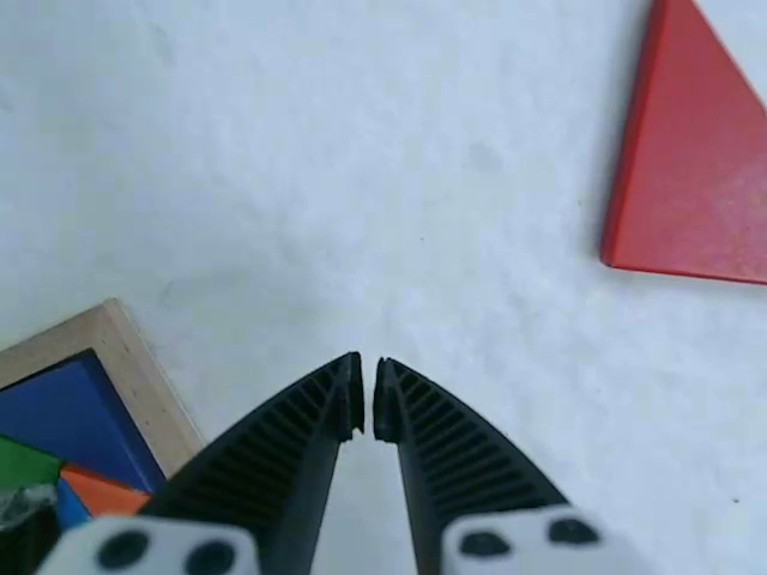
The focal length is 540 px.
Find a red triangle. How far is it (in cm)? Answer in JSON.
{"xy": [688, 206], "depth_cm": 12.6}
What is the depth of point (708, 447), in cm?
14.9
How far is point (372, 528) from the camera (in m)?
0.175
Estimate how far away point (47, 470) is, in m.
0.165
